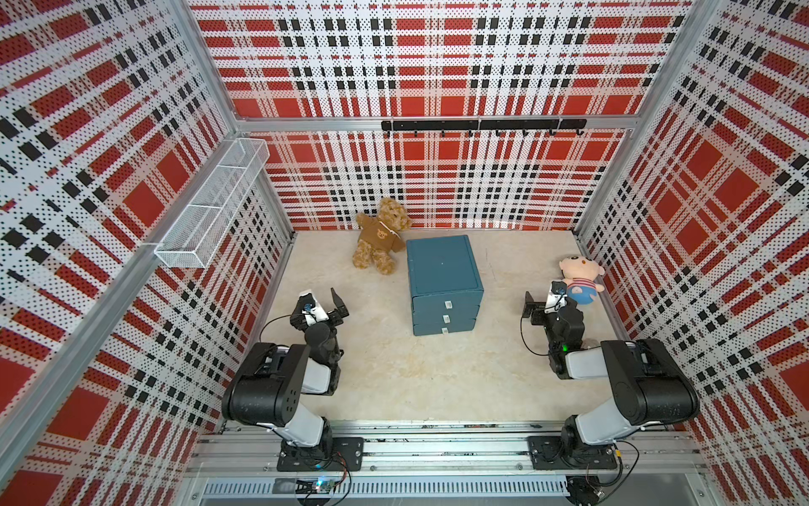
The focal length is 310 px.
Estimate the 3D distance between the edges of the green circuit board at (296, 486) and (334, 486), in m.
0.111
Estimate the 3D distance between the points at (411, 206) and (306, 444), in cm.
85.8
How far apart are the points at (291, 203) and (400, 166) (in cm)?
45.6
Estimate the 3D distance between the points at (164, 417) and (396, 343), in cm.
56.0
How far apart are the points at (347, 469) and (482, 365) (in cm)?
43.2
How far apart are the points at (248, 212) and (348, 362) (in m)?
0.592
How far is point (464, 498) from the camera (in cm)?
69.7
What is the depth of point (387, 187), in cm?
114.1
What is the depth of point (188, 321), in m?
0.743
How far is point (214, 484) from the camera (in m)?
0.714
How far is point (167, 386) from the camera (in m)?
0.681
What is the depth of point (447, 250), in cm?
88.8
